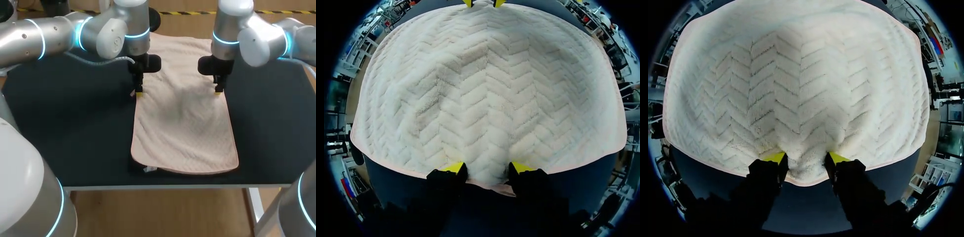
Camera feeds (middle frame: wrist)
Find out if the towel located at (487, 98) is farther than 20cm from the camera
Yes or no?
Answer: No
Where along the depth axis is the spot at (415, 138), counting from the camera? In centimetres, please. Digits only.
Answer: 9.9
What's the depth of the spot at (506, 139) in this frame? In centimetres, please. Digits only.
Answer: 10.2
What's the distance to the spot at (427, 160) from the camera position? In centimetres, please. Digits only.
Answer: 10.2
